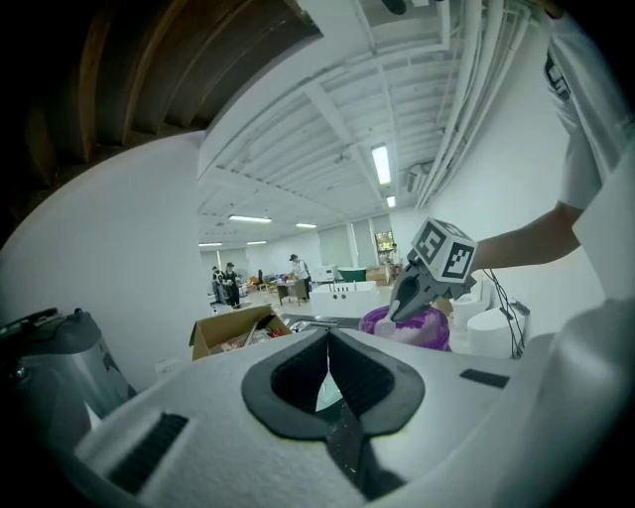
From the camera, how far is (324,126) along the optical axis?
1.437 meters

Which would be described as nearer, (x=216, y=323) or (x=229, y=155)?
(x=216, y=323)

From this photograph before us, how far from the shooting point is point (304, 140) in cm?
162.7

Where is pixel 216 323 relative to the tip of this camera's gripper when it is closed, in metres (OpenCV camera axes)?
(-0.581, 0.328, 0.566)

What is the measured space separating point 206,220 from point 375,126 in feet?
13.320

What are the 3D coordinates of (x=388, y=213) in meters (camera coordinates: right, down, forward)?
(2.156, -1.310, 4.568)

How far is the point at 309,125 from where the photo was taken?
54.64 inches

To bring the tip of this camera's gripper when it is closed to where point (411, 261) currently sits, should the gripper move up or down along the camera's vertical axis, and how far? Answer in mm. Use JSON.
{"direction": "up", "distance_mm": 40}

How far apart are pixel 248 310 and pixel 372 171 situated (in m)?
2.923

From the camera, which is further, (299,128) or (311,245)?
(311,245)

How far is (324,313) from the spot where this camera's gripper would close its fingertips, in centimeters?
335.5

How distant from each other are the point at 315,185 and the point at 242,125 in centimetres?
206.4

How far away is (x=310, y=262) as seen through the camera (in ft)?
17.373

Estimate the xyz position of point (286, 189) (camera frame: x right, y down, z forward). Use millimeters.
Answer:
(-738, -1342, 2906)

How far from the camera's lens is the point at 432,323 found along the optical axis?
23.1 centimetres

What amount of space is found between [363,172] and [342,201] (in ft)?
6.206

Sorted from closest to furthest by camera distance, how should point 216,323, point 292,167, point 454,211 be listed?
point 216,323 < point 292,167 < point 454,211

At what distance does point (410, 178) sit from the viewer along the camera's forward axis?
260.9cm

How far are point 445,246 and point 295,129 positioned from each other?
6.387 ft

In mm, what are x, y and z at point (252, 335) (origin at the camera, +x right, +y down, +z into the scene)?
(-414, 489, 783)

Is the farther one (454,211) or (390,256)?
(390,256)

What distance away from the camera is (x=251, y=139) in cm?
141.1

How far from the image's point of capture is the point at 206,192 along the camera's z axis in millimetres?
2235

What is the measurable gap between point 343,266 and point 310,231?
5.578 ft

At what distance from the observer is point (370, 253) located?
4.829 m

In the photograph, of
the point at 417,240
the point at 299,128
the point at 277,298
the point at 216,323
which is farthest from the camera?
the point at 277,298

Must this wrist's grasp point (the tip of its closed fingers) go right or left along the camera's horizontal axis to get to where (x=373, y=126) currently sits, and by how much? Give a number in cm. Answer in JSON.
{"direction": "right", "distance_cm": 62.7}
